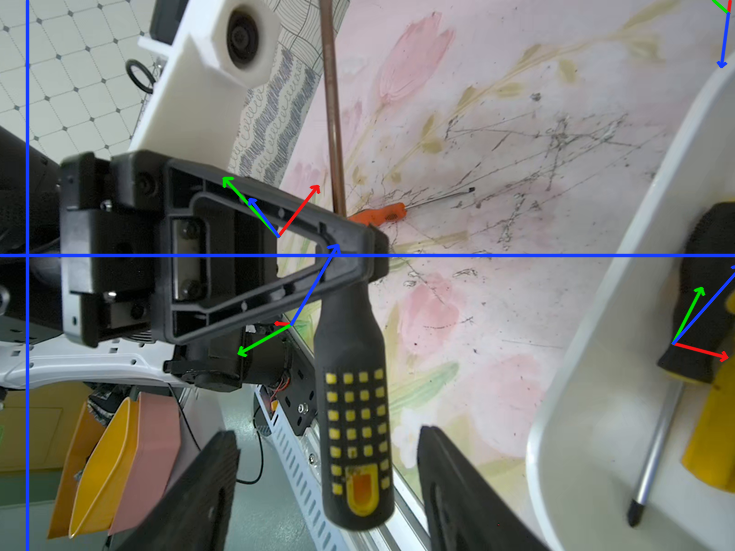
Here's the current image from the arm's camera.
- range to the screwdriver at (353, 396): 9.9 cm
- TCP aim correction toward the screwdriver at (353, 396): Right by 0.9 cm / up by 1.0 cm
